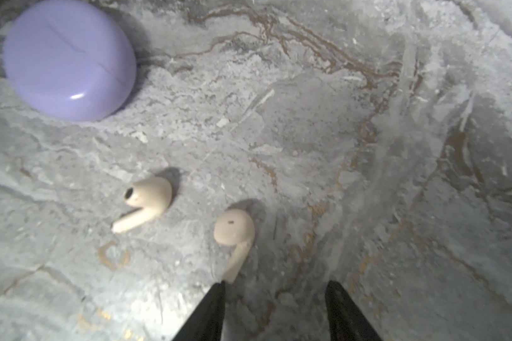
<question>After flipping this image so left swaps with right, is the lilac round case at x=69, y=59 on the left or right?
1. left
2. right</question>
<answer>2. right</answer>
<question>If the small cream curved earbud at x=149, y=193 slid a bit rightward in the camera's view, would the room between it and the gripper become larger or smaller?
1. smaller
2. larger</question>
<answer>1. smaller</answer>
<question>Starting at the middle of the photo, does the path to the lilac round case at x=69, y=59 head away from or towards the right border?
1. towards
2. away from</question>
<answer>2. away from</answer>
